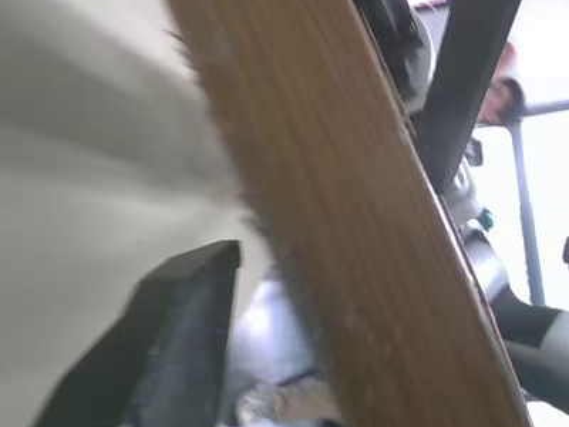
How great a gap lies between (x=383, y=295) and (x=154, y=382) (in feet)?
0.099

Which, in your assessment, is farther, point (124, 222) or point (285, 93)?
point (124, 222)

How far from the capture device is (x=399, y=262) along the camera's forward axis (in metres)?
0.074

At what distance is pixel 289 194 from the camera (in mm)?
76

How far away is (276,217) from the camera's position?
76 millimetres

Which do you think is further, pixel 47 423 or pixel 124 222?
pixel 124 222

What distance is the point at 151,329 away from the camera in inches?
2.82

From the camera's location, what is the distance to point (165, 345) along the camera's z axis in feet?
0.231

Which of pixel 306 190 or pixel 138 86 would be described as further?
pixel 138 86

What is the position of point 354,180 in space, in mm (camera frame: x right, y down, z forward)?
(10, -5, 75)

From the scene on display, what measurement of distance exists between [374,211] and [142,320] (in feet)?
0.108

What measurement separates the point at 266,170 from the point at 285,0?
24 millimetres

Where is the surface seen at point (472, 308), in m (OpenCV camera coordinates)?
(0.025, 0.013, 0.072)

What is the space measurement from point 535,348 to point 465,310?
1.060 feet

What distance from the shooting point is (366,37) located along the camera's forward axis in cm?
7.6

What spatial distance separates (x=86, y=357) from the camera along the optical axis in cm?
6.8

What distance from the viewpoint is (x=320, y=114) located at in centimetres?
7.6

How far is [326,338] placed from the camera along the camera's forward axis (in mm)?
73

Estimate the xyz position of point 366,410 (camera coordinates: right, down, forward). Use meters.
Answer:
(0.011, 0.026, 0.073)

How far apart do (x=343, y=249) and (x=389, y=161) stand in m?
0.013
